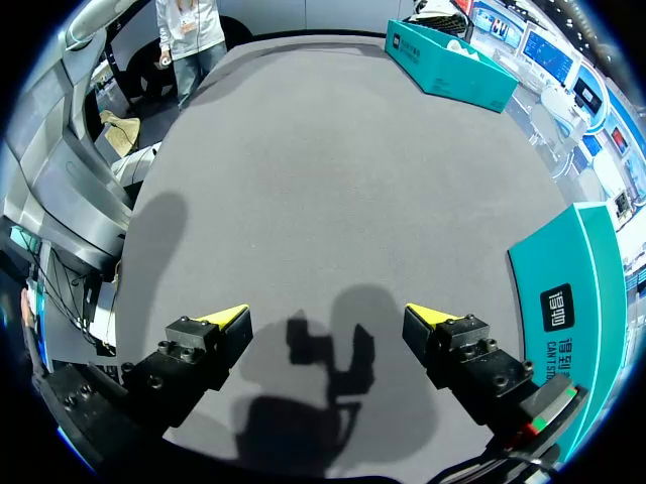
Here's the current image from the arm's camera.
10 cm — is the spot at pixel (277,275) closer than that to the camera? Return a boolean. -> false
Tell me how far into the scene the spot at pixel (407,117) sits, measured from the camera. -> Relative to the camera, the spot at pixel (407,117) sits at a depth of 35.3 cm.
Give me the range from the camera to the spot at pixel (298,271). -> The spot at pixel (298,271) appears at a camera distance of 23.1 cm.
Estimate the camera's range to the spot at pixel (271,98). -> From the lens, the spot at pixel (271,98) is about 38.1 cm away.
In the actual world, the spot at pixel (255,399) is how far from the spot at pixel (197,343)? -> The straight-line distance between the spot at pixel (255,399) and the spot at pixel (197,343) is 17.7 cm.
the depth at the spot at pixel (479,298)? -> The spot at pixel (479,298) lies at roughly 21.2 cm from the camera.
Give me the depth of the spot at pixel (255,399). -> Along the camera's viewing axis, the spot at pixel (255,399) is 16.7 cm out.
